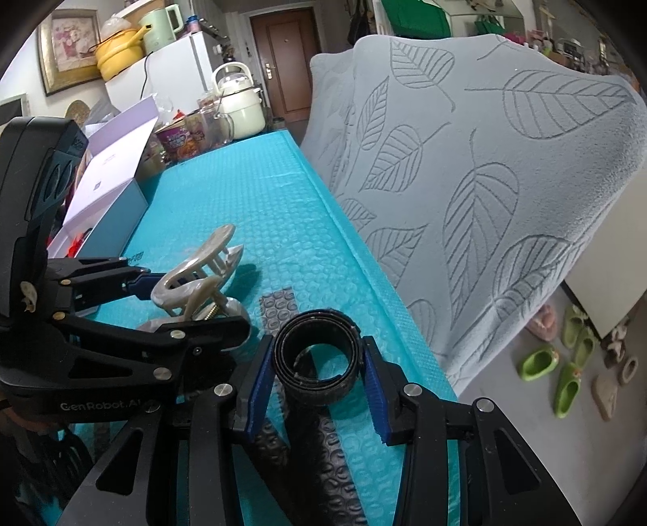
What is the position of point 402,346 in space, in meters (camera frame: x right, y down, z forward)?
(0.044, 0.037, 0.121)

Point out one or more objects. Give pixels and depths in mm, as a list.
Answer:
- black rolled strap (318, 356): 131 mm

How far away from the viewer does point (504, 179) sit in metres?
0.16

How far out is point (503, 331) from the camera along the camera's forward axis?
0.19 metres

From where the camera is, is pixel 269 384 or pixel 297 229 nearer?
pixel 269 384

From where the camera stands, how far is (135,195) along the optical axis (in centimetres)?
29.6

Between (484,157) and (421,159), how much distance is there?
8.9cm

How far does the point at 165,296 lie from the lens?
0.420 ft

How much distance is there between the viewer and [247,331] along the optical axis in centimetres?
13.6

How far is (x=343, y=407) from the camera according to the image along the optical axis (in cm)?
10.9

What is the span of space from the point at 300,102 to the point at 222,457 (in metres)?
4.08

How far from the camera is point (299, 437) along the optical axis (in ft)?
0.34

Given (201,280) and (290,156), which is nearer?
(201,280)

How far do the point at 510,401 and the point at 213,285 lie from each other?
3.357ft

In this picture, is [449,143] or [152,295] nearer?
[152,295]

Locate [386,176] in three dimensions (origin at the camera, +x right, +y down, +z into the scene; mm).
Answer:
(96, -138, 317)

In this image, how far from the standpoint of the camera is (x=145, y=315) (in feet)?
0.57

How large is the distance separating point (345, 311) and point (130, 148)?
50.5 cm
